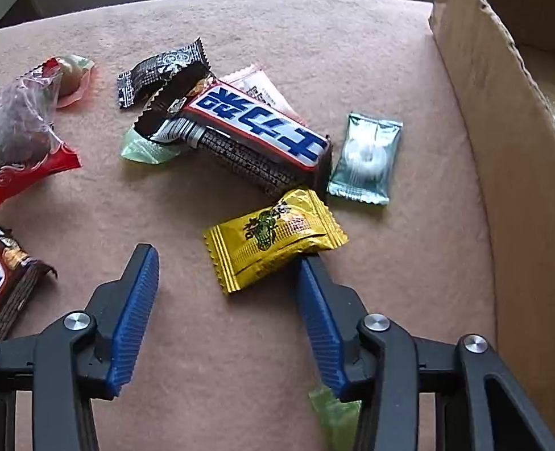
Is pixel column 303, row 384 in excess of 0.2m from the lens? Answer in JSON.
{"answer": false}
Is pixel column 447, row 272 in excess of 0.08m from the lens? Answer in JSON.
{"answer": true}
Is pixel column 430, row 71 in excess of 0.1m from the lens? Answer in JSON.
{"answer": true}
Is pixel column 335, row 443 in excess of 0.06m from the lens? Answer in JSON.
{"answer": true}
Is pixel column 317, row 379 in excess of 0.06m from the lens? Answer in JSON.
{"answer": true}
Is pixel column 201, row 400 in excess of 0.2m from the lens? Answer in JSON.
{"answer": false}
